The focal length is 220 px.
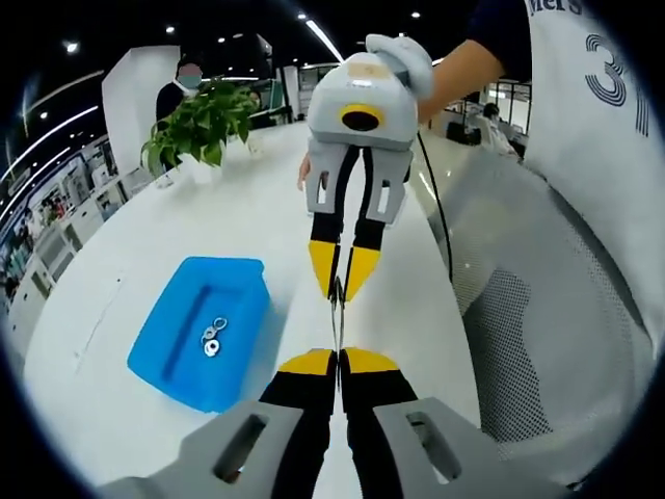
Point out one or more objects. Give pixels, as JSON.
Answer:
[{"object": "container", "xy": [176, 343]}, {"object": "grey mesh chair", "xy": [541, 312]}, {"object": "tweezers", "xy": [337, 316]}]

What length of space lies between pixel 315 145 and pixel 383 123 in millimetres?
57

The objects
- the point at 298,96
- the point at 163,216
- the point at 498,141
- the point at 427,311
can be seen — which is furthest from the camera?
the point at 298,96

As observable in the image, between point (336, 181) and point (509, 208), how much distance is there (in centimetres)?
28.6

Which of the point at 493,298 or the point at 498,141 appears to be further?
the point at 498,141

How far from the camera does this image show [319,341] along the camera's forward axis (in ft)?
0.714

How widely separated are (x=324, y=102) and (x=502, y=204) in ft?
1.036

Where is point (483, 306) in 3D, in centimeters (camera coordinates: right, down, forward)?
(21.2, 7.9, 25.8)

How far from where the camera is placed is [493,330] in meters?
0.226

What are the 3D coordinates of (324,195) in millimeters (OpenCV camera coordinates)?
(-9, -42, 164)

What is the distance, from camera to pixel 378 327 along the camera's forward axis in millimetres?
226

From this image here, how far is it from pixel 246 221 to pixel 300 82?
6599 millimetres

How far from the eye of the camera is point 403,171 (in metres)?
0.152

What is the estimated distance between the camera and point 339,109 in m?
0.107

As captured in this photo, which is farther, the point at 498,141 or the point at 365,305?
the point at 498,141

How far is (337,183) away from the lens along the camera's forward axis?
15.7 cm

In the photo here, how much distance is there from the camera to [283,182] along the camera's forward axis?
0.552 m

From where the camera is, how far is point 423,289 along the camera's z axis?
0.262m
